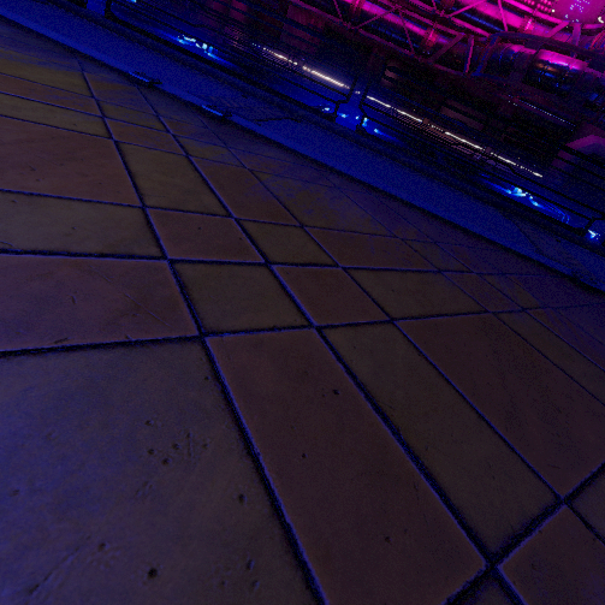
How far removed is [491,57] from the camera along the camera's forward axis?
18686mm

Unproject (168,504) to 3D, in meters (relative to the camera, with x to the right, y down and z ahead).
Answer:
(-0.26, 0.40, 0.82)

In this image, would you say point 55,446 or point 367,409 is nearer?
point 55,446

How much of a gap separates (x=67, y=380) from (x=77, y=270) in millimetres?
473

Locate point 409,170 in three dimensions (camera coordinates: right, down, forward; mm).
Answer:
(1972, -2419, 6775)

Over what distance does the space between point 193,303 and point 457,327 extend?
4.29 feet

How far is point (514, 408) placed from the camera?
1508mm

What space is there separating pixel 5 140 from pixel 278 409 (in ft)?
6.07

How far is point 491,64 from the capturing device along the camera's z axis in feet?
61.6

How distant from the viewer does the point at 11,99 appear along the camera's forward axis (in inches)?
91.4

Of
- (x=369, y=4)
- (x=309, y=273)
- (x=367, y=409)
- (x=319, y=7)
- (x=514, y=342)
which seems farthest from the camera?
(x=319, y=7)

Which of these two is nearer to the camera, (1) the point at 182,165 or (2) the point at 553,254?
(1) the point at 182,165

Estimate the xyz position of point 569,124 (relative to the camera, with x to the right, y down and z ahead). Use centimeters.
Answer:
(1880, -1251, 2504)

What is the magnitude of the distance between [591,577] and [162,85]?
484 cm

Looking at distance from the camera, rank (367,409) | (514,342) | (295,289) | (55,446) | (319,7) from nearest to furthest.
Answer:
1. (55,446)
2. (367,409)
3. (295,289)
4. (514,342)
5. (319,7)

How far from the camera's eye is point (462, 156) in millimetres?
17207

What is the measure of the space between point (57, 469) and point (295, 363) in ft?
2.20

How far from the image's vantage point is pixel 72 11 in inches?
290

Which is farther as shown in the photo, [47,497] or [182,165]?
[182,165]

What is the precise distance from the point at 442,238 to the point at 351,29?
27200mm

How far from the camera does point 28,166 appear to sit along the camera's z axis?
5.72ft

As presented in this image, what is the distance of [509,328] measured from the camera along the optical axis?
2147mm

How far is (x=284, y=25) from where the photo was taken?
2889 cm
